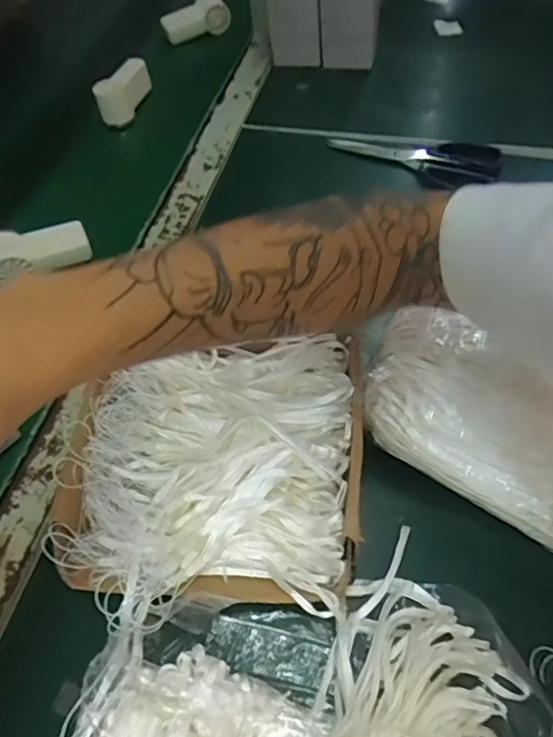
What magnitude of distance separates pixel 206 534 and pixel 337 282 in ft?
0.596

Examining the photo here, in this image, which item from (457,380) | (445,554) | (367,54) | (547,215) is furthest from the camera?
(367,54)

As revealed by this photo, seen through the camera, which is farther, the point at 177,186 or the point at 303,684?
the point at 177,186

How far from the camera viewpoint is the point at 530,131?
1011 mm

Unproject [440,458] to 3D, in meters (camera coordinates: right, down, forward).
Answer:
(0.108, 0.059, 0.362)

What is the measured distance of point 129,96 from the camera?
2.169ft

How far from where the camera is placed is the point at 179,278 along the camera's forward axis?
9.95 inches

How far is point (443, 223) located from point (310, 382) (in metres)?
0.150

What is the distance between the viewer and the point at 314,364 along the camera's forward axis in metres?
0.414

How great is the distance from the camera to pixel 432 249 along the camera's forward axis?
306mm

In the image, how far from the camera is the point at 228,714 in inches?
12.01

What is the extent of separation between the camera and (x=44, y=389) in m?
0.220

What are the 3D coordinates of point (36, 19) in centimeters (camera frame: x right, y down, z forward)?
(-36.8, -53.5, 84.7)

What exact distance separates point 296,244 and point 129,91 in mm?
503

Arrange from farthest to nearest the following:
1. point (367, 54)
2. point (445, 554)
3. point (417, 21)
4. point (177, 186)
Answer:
1. point (417, 21)
2. point (367, 54)
3. point (177, 186)
4. point (445, 554)

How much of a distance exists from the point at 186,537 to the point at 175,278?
176 mm

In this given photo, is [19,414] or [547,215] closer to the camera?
[19,414]

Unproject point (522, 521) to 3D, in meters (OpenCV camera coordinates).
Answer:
(0.159, 0.099, 0.357)

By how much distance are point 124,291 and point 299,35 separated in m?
0.567

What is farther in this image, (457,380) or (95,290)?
(457,380)

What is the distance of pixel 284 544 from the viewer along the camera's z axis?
13.78 inches

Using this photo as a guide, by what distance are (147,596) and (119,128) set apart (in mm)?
552

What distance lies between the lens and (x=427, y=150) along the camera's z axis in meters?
0.580
